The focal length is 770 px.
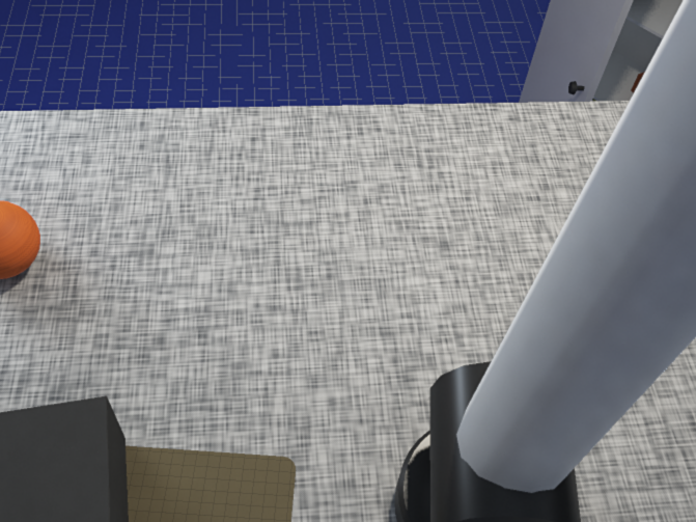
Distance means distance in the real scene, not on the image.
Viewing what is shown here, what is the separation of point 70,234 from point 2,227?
8.8 centimetres

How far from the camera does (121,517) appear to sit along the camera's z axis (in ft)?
1.955

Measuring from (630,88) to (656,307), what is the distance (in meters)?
1.786

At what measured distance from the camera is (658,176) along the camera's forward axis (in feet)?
0.925

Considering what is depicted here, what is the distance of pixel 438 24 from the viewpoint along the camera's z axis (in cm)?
245.1

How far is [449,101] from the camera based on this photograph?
224.4 centimetres

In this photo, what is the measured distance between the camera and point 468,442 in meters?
0.511

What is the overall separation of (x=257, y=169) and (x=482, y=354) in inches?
12.68

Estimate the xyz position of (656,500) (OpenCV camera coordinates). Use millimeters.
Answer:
(264, 206, 661)

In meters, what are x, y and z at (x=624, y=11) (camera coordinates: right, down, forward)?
(0.503, -0.452, 1.400)

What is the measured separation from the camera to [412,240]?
2.664ft

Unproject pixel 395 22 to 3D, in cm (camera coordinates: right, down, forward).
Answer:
(15.2, -75.6, 244.5)

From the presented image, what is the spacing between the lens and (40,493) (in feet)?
1.815

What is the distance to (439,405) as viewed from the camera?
22.41 inches

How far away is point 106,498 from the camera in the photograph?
1.816ft
